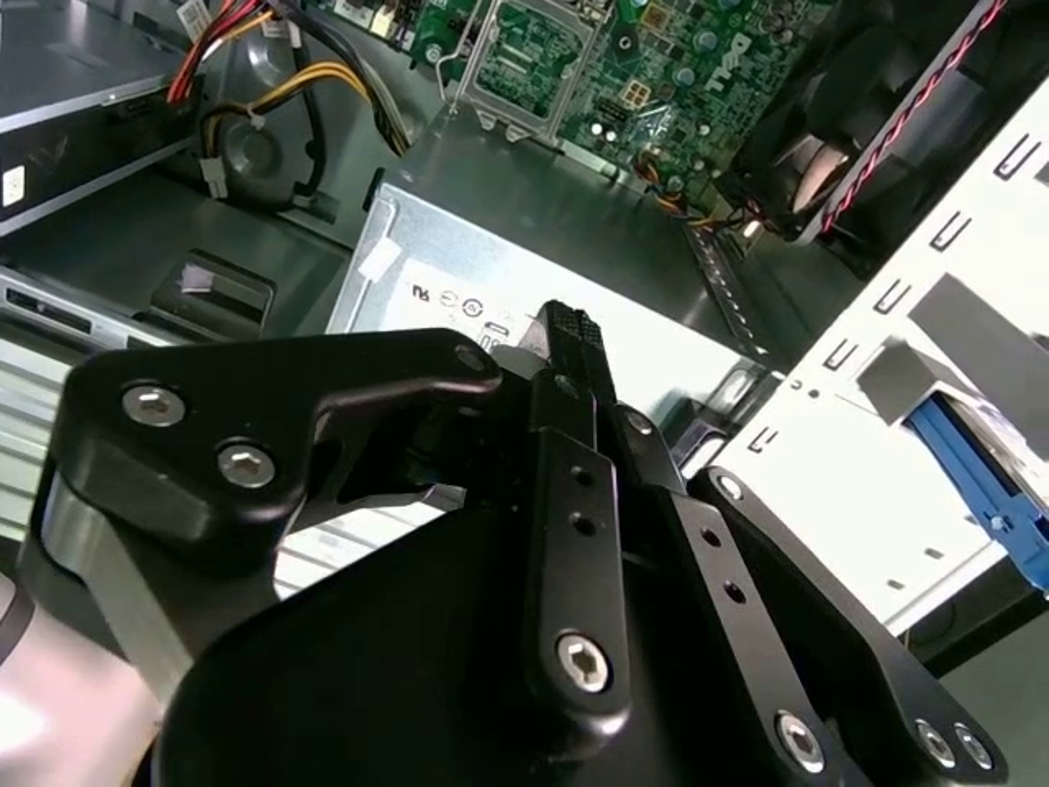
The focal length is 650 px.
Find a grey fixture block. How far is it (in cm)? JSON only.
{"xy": [918, 371], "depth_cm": 36.3}
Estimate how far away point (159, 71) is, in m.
0.274
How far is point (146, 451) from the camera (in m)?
0.067
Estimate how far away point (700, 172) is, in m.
0.318
